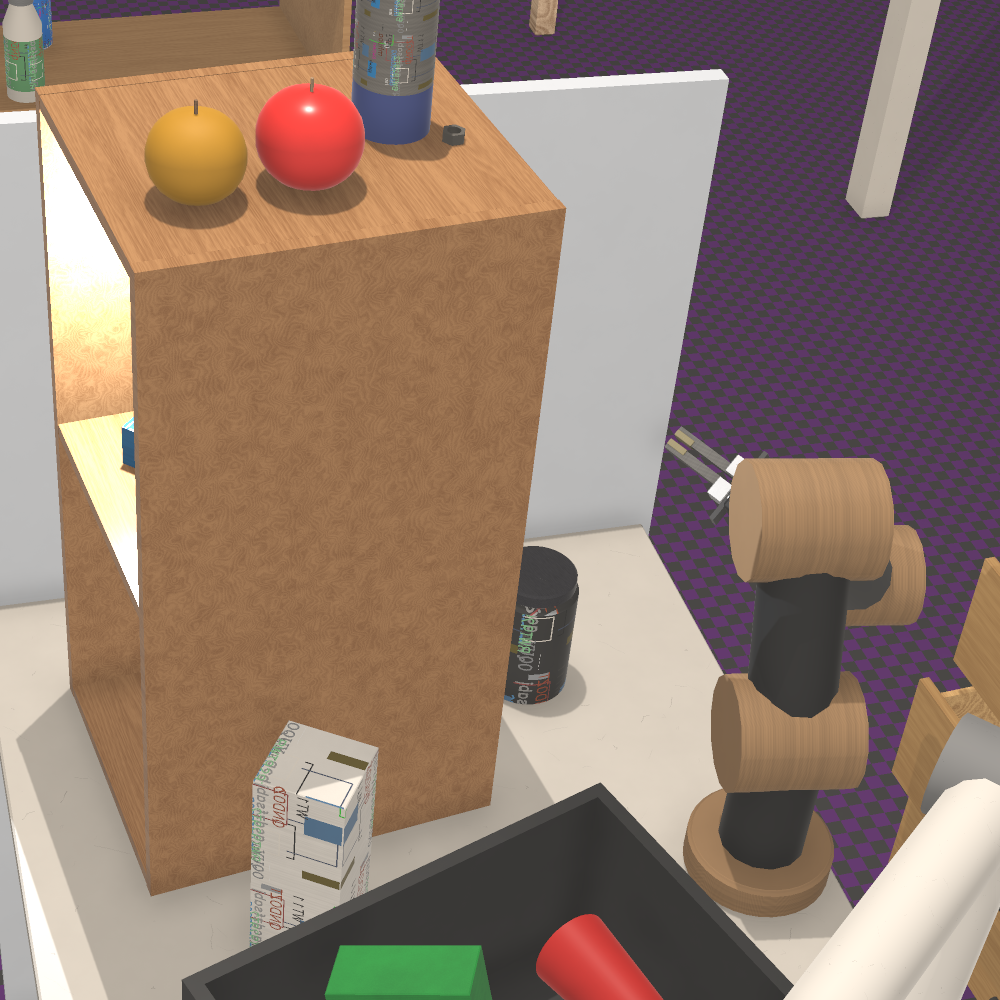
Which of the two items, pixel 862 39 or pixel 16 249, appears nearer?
pixel 16 249

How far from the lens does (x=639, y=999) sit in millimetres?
1526

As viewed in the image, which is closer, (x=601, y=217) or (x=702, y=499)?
(x=601, y=217)

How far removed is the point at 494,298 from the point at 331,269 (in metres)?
0.136

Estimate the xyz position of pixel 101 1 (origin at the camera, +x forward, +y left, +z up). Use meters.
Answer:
(4.456, 0.881, 1.102)

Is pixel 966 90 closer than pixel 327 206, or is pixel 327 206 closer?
pixel 327 206

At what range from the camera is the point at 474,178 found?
146.5 centimetres

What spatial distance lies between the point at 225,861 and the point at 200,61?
128.7 cm

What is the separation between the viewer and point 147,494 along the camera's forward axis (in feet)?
4.741

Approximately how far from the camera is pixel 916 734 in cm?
224.6

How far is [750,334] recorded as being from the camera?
364.4cm

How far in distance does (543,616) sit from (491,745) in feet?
0.471

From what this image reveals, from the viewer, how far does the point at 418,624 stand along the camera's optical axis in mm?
1645

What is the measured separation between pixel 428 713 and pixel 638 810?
9.73 inches

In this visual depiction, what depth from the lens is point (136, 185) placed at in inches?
55.70

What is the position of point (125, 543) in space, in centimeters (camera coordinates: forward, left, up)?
(158.2, 29.4, -3.4)

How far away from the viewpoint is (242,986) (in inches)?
57.97
